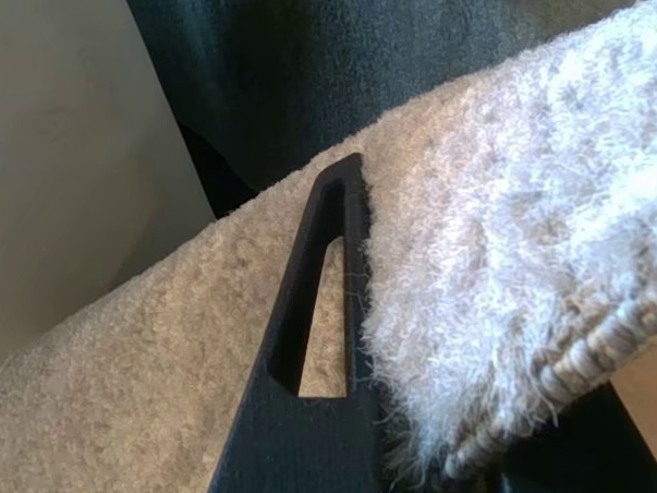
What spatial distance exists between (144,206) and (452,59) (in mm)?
167

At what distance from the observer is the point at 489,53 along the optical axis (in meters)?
0.326

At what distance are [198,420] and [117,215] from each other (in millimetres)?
142

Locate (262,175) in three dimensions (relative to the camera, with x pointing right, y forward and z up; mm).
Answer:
(-56, 599, 61)

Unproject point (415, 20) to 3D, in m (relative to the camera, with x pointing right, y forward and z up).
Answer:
(0.044, 0.350, 0.115)

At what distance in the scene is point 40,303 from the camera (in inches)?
10.84

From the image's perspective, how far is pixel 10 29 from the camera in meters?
0.229

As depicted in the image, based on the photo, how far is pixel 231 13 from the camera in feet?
1.556

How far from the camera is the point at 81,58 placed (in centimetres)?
25.3

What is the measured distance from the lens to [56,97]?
0.820 feet

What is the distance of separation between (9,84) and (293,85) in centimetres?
25.8

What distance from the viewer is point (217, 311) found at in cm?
16.4

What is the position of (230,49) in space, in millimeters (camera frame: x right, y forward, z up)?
(-71, 503, 143)

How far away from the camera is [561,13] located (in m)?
0.282

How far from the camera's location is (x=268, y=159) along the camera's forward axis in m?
0.571

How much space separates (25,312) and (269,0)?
25.4cm
